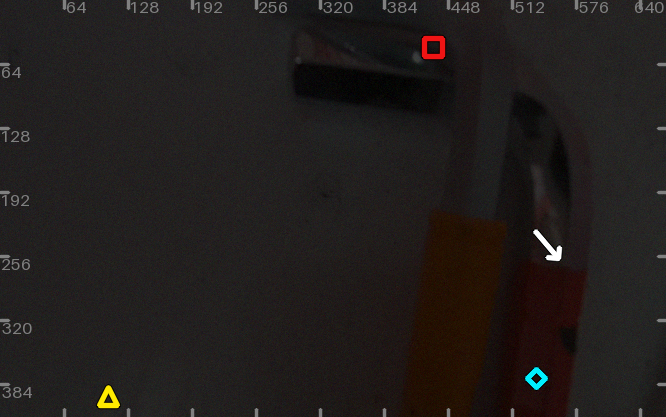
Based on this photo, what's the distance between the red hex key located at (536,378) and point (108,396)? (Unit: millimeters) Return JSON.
{"value_mm": 73}
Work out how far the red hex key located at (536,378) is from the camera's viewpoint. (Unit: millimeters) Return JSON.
{"value_mm": 87}
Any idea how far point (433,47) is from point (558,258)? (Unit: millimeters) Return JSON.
{"value_mm": 37}
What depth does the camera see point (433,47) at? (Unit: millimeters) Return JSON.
{"value_mm": 85}
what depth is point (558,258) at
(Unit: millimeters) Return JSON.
{"value_mm": 87}
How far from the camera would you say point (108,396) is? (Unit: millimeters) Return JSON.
{"value_mm": 97}
